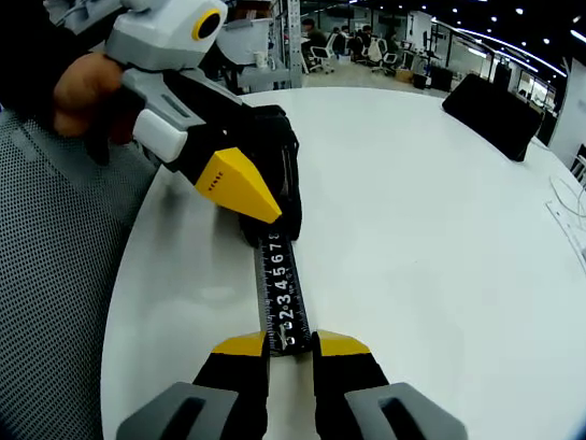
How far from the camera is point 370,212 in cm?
18.9

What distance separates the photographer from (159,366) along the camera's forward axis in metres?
0.10

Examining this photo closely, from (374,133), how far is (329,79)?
3.51 metres

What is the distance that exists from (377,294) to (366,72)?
4644 millimetres

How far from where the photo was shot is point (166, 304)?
0.445ft

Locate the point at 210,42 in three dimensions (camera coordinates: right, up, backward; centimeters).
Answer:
(-6.8, 15.2, -14.1)

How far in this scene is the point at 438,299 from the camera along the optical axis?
0.13 metres

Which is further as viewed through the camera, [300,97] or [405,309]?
[300,97]

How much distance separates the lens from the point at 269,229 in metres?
0.16

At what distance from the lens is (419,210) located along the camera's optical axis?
189 millimetres

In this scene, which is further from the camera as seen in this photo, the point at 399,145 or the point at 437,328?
the point at 399,145

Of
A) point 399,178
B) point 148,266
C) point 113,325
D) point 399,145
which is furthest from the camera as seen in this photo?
point 399,145

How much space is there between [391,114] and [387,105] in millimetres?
51

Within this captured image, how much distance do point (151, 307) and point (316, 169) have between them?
0.20 metres

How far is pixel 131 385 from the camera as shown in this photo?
3.59 inches

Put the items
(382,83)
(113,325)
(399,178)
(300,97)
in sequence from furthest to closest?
(382,83)
(300,97)
(399,178)
(113,325)

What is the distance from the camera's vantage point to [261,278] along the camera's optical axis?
0.449ft

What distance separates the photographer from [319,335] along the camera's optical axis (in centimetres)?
10.1

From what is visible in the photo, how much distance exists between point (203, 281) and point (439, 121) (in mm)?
474

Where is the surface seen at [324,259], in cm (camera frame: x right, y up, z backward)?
(2.2, -2.8, -15.9)

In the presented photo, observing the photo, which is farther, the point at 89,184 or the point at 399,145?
the point at 399,145

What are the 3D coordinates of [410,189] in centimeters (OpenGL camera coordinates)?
(11.9, 3.1, -20.9)

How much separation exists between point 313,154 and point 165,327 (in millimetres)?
225
